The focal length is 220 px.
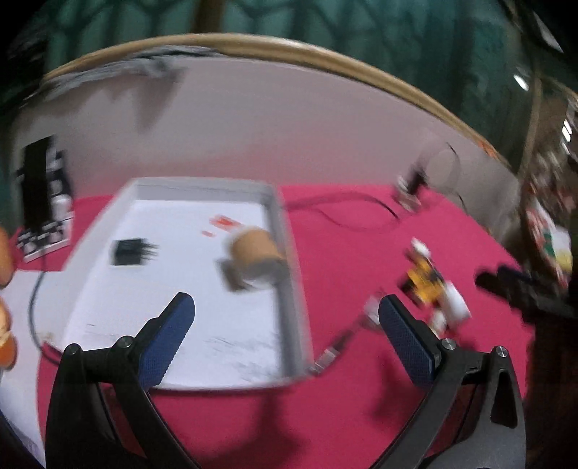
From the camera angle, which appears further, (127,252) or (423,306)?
(423,306)

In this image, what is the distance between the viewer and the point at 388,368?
18.3cm

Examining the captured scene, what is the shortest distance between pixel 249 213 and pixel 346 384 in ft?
0.908

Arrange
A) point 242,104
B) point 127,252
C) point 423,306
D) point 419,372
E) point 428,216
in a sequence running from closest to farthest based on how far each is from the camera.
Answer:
point 419,372, point 127,252, point 423,306, point 242,104, point 428,216

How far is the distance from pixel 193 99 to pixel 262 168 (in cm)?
18.9

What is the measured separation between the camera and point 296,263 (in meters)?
0.287

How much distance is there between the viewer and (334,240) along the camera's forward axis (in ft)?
1.116

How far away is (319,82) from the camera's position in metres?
0.343

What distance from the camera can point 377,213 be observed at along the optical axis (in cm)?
43.7

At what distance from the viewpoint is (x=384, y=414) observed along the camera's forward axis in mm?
142

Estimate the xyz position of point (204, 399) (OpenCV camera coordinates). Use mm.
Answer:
(-68, 135, 138)

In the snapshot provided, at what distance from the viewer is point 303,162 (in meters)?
0.442

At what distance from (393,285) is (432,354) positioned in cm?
24.0

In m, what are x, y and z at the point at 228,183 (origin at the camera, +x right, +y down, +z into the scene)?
(-0.095, -0.088, 0.351)

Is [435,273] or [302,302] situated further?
[435,273]

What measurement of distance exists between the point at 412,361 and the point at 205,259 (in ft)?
0.788

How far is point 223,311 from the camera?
8.14 inches
